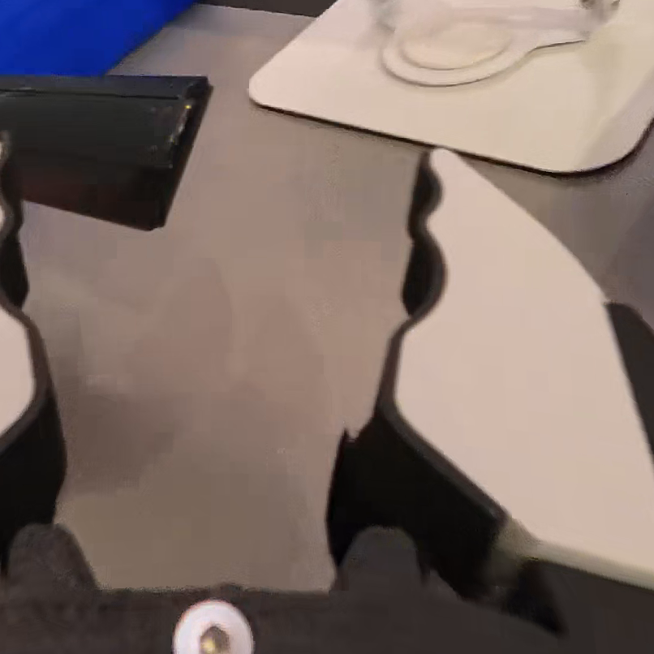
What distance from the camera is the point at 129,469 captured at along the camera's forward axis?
26.1 centimetres

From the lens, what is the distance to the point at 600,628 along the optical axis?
0.066 metres

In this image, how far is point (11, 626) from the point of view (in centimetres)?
5.3

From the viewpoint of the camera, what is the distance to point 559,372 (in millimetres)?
86
